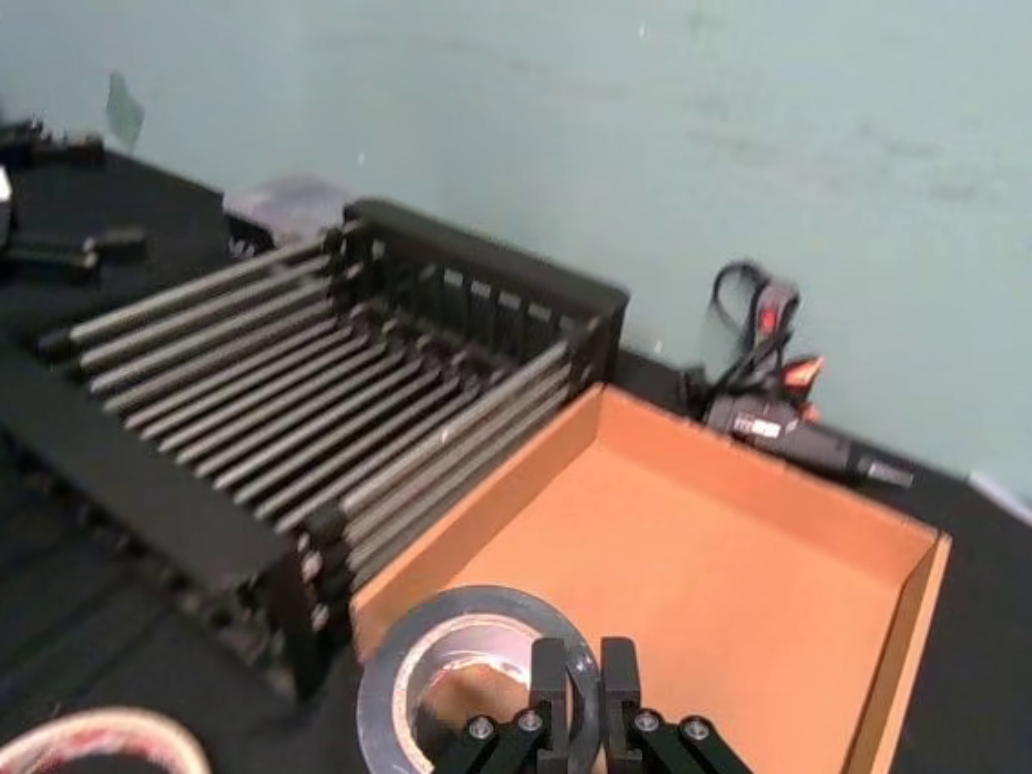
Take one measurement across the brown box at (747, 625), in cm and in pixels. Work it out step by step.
Real size ≈ 20.3 cm
Edge pixels: (452, 511), (909, 688)
Size in pixels = √((909 - 452)² + (688 - 511)²) = 490 px
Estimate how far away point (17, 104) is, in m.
0.87
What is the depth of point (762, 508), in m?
0.40
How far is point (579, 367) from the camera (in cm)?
40.6
